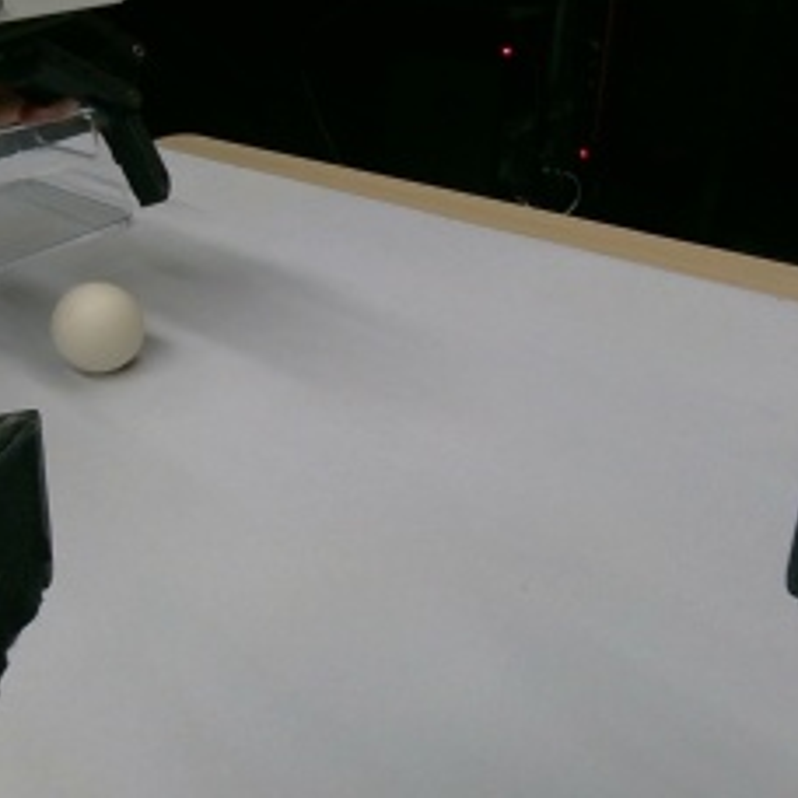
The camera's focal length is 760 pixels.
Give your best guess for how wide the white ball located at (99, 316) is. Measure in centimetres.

3.7 cm

